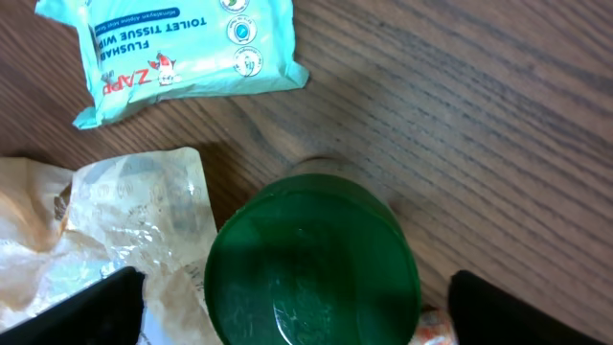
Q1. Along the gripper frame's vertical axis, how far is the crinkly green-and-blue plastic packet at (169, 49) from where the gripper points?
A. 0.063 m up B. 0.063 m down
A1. A. 0.063 m up

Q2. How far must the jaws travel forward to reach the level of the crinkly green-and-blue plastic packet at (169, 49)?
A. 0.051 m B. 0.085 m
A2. B. 0.085 m

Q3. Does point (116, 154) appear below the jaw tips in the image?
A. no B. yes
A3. A. no

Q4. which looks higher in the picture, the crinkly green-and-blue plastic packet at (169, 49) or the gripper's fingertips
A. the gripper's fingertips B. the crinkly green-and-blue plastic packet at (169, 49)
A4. B. the crinkly green-and-blue plastic packet at (169, 49)

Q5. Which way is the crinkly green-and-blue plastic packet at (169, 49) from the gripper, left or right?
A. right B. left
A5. B. left

